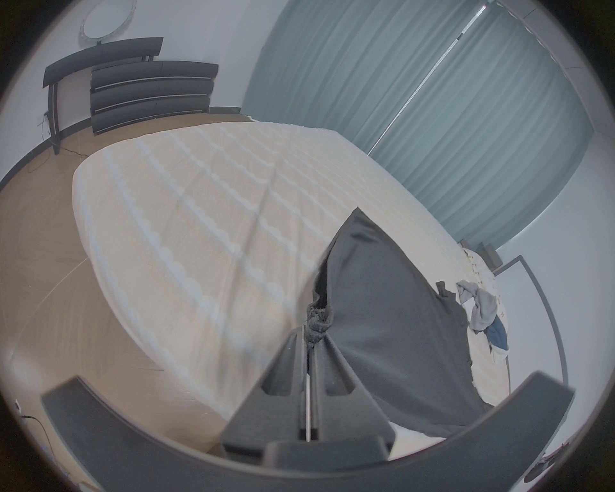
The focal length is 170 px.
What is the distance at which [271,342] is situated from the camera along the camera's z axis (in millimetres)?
172

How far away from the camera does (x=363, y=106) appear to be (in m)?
1.14

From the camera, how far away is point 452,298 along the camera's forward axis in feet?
1.42

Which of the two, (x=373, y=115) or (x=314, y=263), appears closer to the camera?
(x=314, y=263)

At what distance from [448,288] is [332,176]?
0.59 m

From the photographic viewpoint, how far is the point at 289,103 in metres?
1.40

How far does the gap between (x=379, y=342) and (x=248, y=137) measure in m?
0.58

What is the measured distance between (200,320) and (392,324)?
292 millimetres

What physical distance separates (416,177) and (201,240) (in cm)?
167.5

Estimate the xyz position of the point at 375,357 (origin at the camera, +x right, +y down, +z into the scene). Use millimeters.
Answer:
(98, 158, 197)

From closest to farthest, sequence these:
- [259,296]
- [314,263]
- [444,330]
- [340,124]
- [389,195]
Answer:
[259,296] → [314,263] → [444,330] → [389,195] → [340,124]

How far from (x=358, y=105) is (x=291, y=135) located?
1.10 metres

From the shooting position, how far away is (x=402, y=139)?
1.16 m

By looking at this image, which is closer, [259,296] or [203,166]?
[259,296]

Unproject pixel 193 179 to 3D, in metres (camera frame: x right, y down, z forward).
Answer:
(-0.200, -0.117, 0.247)

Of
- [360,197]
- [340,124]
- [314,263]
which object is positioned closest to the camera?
[314,263]

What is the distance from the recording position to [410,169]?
1.26 meters

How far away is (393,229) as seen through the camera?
0.51m

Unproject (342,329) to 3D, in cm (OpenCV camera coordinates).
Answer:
(4.7, 11.0, 20.2)

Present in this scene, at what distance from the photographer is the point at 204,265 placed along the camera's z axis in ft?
0.61

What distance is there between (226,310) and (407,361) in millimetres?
295

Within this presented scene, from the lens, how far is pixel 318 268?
266 mm

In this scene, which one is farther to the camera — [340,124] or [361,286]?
[340,124]
